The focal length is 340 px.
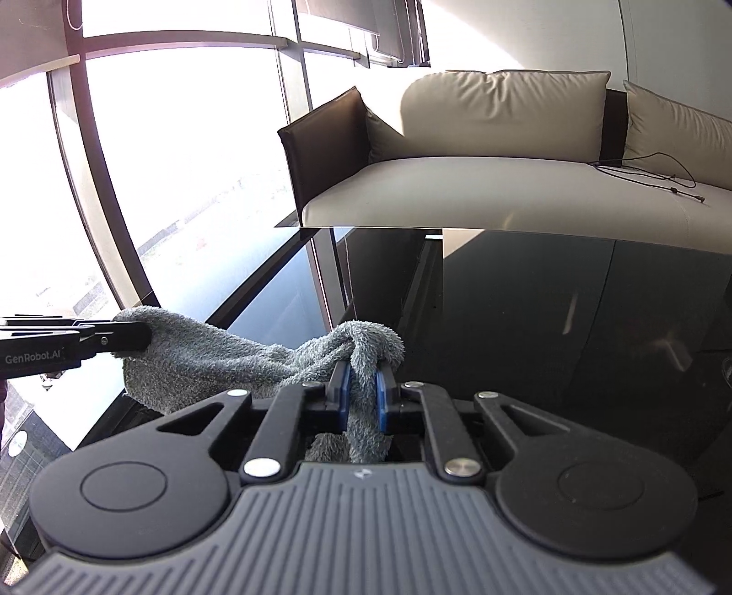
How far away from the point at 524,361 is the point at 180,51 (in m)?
1.73

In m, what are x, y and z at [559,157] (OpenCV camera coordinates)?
(0.688, -0.480, 1.002)

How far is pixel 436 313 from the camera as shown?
0.32 m

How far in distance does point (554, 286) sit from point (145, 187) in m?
1.36

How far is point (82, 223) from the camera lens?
830 millimetres

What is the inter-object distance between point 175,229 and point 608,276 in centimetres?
144.2

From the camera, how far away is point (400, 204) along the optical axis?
77.1 centimetres

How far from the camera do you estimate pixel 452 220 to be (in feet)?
2.41

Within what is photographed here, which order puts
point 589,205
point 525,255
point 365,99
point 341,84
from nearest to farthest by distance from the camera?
point 525,255
point 589,205
point 365,99
point 341,84

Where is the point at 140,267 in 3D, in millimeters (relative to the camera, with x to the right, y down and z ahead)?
(-735, -78, 931)

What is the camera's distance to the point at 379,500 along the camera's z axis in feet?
0.16

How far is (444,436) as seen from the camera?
0.223 ft

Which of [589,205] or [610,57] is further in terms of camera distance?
[610,57]

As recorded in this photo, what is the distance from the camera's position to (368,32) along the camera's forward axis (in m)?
2.58

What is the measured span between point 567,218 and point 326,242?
53.8cm

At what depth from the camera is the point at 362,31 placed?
2.67 metres

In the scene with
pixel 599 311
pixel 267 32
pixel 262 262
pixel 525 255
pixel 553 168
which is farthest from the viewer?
pixel 267 32

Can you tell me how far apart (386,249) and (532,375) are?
264 mm

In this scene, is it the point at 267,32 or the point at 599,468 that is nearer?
the point at 599,468

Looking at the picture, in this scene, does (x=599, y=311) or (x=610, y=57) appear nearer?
(x=599, y=311)

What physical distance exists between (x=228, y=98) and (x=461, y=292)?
1740mm

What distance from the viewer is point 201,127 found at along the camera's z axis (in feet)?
4.41

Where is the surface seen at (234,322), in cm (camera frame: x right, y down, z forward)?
(-14.4, 3.4, 35.4)
